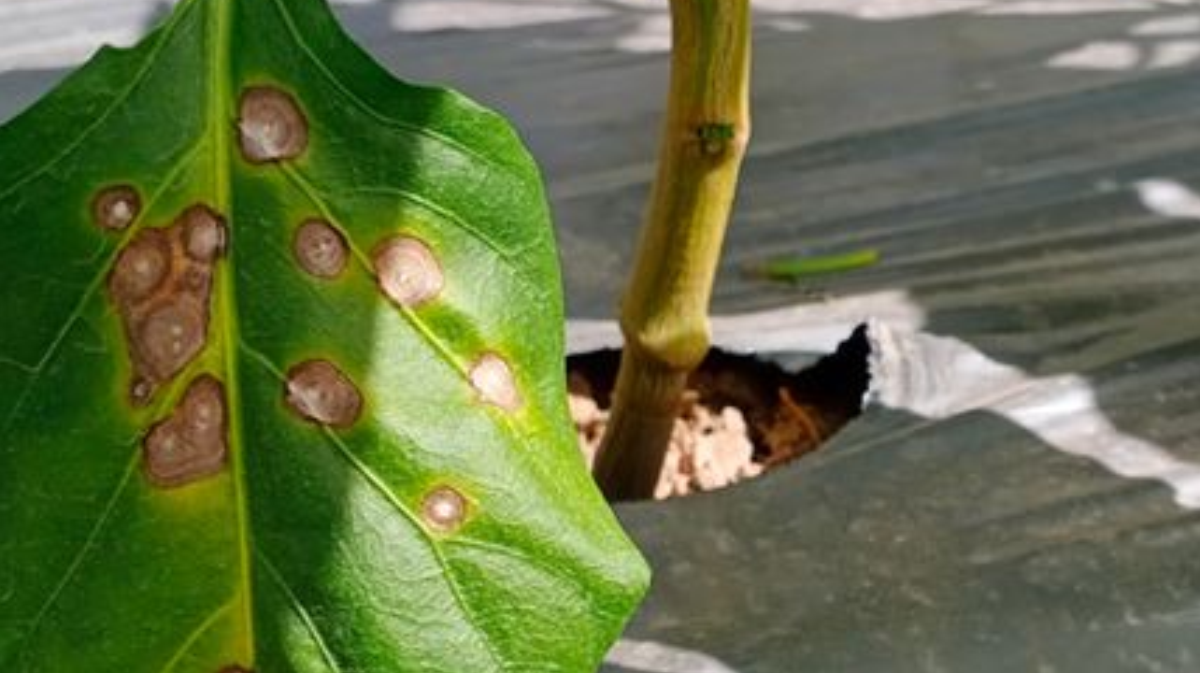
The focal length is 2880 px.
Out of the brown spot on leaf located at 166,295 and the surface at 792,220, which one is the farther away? The surface at 792,220
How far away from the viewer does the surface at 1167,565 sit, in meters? Roughly 0.400 m
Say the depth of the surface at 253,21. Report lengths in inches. Roughly 12.2 in
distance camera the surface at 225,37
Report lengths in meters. Roughly 0.310 m
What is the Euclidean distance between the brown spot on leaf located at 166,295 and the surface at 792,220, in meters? Roughly 0.210 m
